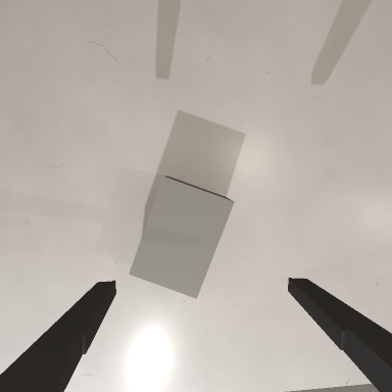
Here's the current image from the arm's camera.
Guess how far the block at column 181, row 236 is from the lens.
=> The block at column 181, row 236 sits about 14.6 centimetres away.
Can you estimate how far the block at column 181, row 236 is from the spot at column 21, row 348?
=> It comes to 18.6 centimetres.
Give the depth of the spot at column 8, row 142 relative to the camera.
=> Roughly 16.6 centimetres.
Tell me the distance from the viewpoint to the spot at column 320, row 171.
=> It's roughly 17.8 centimetres from the lens.
